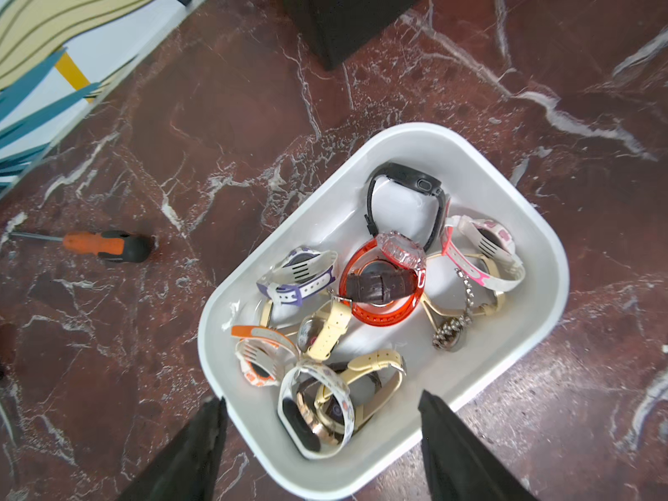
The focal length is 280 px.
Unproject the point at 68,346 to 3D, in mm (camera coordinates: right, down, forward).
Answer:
(-300, 101, 302)

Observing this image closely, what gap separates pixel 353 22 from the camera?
23.4 cm

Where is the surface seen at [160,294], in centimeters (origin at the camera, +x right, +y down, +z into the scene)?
(-18.4, 4.4, 28.9)

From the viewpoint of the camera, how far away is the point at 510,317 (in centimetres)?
20.5

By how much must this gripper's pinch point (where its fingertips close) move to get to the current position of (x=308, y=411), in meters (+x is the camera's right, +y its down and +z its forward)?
(-0.017, 0.071, 0.130)

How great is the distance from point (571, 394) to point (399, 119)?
0.852 ft

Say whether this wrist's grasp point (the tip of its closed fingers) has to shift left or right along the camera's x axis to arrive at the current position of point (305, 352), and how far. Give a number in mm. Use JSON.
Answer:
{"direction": "left", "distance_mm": 20}

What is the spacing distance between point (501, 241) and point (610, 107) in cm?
15.3

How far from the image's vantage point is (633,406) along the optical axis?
228 millimetres

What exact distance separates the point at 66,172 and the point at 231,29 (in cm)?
24.7

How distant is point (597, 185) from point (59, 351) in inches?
21.77

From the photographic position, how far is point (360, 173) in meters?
0.222

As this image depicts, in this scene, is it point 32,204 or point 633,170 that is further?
point 32,204

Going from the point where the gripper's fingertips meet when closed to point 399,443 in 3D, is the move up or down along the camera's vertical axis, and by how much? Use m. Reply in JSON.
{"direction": "down", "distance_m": 0.070}

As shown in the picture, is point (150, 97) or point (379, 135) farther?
point (150, 97)

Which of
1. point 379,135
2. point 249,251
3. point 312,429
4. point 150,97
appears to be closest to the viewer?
point 379,135

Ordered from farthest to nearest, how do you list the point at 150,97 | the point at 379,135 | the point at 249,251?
the point at 150,97
the point at 249,251
the point at 379,135

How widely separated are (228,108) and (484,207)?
10.26 inches

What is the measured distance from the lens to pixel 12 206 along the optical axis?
32.4 centimetres

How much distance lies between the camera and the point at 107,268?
0.300 meters

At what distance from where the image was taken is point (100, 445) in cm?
29.0

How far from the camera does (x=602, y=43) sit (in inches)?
9.63

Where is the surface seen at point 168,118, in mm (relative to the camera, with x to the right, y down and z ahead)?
(-183, -136, 300)

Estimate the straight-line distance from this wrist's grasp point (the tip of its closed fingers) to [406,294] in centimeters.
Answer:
12.7

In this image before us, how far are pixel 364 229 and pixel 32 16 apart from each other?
0.368 metres

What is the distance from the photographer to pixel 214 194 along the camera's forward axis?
0.940 feet

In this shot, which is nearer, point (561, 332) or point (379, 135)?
point (379, 135)
